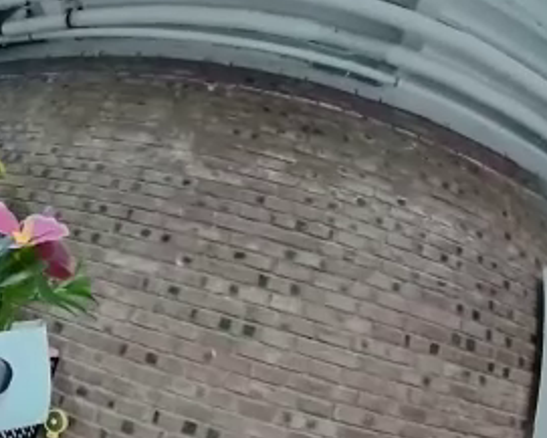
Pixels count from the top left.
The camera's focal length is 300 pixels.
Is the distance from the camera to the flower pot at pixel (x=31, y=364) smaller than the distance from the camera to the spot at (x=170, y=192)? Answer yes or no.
Yes
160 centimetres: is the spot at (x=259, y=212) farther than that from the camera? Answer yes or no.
No
